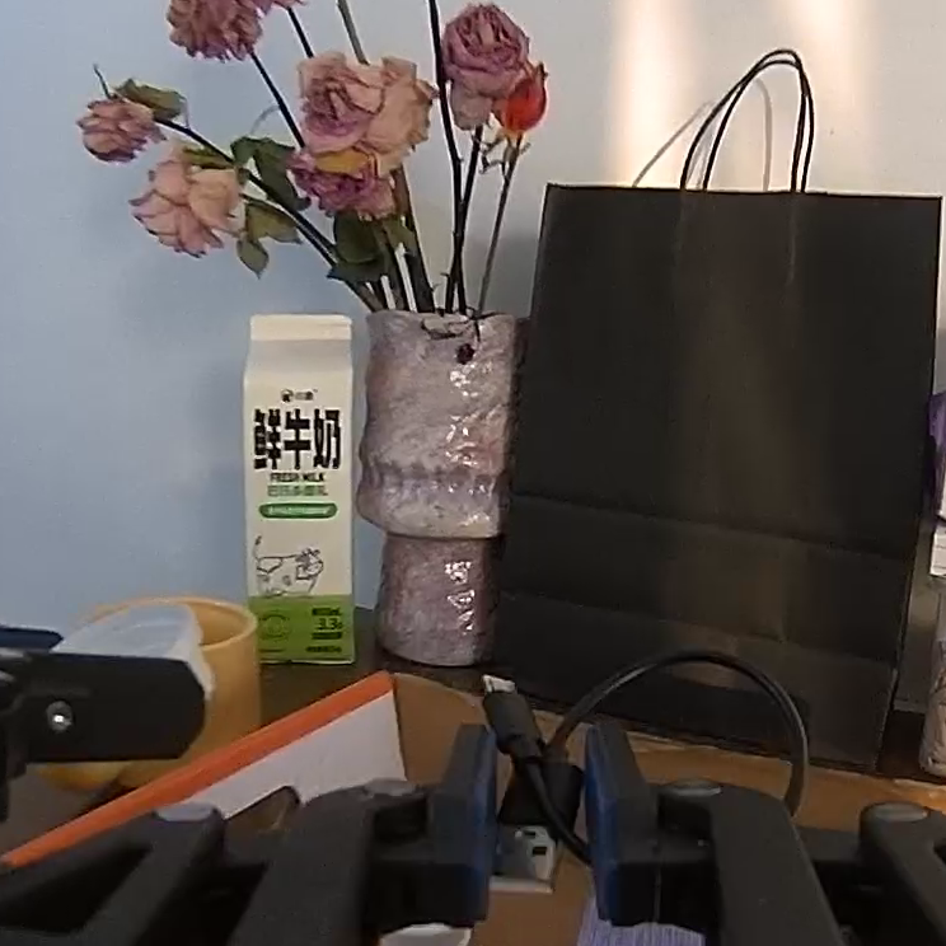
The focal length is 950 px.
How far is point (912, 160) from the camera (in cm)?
56.8
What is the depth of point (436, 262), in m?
0.618
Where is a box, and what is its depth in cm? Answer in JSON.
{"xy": [298, 360], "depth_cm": 60.4}
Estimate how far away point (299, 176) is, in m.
0.528
